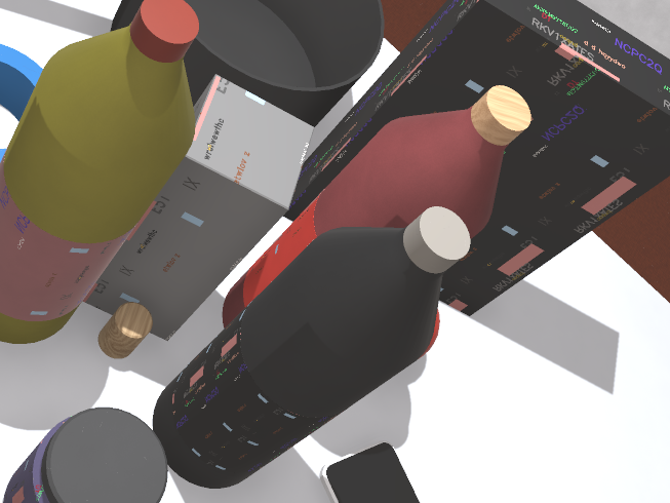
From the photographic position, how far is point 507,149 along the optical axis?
2.569 feet

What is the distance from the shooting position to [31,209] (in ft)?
2.009

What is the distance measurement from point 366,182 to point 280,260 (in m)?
0.119

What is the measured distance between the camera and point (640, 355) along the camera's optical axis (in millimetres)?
1035

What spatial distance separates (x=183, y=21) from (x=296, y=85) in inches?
17.62

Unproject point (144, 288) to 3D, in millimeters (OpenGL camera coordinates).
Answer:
(-132, -26, -753)

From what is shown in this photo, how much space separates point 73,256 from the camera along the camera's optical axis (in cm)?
64.2

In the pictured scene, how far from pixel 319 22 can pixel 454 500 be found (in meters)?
0.428

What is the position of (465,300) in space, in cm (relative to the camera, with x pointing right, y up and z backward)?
(11.1, -4.2, -93.8)

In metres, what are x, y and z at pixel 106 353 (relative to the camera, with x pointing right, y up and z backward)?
(-0.162, -0.072, -0.774)

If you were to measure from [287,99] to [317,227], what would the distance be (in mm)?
155

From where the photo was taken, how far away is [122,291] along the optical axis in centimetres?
76.1

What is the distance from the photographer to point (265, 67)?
968 mm

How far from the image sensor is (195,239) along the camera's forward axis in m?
0.692

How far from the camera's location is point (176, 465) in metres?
0.753

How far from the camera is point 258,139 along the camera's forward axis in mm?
658

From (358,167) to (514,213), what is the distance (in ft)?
0.664
